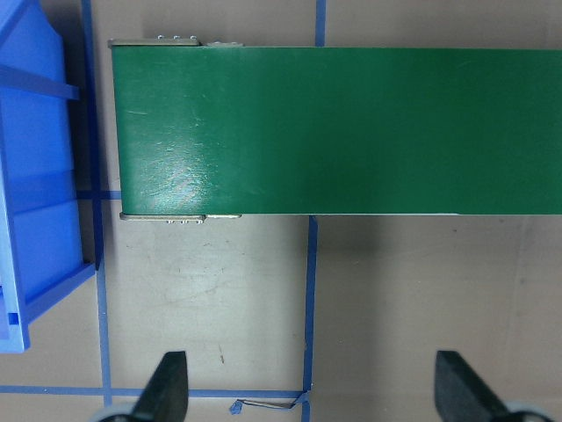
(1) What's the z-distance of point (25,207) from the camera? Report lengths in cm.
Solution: 34.9 centimeters
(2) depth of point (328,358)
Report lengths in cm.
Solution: 48.5 centimeters
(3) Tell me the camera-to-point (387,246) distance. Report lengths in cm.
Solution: 46.2 centimeters
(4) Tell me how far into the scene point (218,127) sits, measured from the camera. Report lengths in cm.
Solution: 37.0 centimeters
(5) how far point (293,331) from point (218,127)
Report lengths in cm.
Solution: 25.3 centimeters
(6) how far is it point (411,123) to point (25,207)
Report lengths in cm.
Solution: 34.7 centimeters
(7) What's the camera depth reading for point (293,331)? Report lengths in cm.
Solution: 47.8 centimeters
